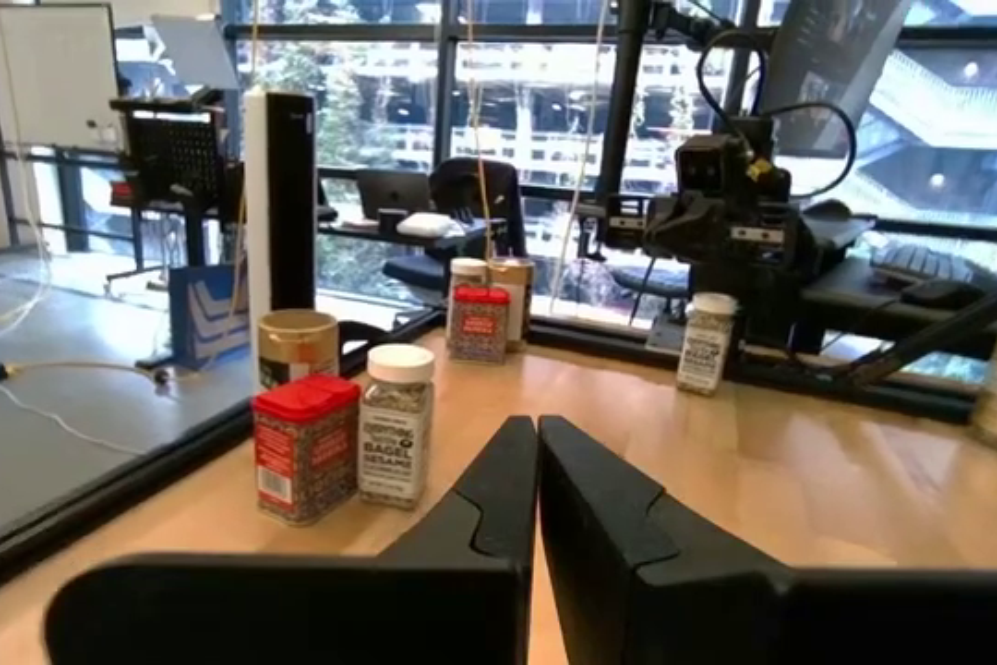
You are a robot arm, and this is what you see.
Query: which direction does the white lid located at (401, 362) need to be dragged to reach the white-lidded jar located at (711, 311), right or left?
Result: right
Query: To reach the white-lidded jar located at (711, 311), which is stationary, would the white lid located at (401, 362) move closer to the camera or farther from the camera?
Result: farther
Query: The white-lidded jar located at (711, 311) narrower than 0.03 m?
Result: no
